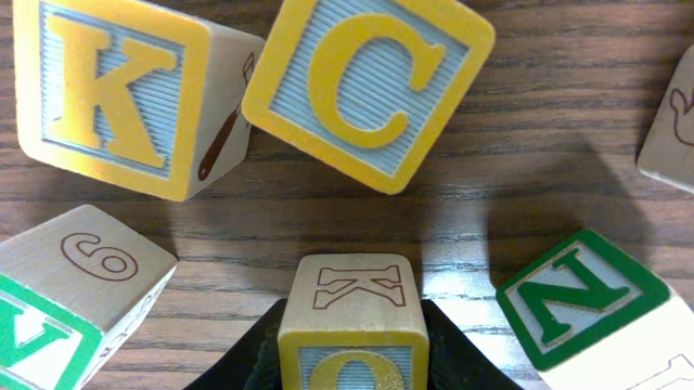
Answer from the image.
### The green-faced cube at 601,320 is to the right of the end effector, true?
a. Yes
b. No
a

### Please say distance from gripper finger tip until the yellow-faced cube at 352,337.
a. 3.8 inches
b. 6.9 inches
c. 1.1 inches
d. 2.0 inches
c

